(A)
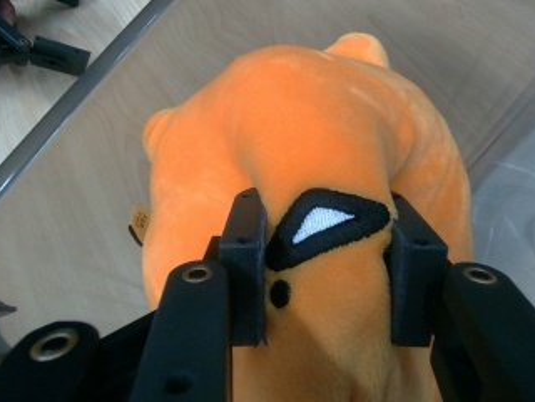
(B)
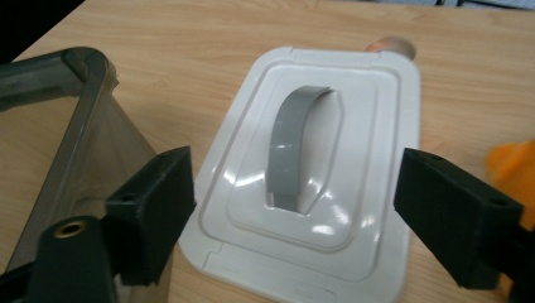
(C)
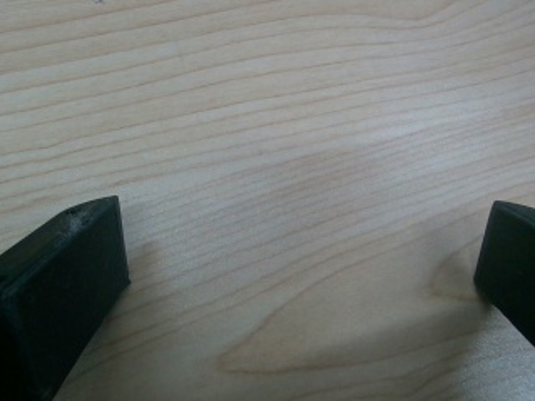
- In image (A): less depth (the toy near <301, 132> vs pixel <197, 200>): toy near <301, 132>
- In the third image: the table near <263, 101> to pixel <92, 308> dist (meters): 0.080
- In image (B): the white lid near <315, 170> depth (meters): 0.229
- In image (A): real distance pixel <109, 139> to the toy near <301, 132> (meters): 0.235
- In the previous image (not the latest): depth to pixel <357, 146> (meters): 0.233
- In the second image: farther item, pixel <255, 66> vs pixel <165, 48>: pixel <165, 48>
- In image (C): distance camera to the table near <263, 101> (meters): 0.120
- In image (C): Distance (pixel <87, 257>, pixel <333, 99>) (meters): 0.088
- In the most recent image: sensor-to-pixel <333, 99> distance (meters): 0.121
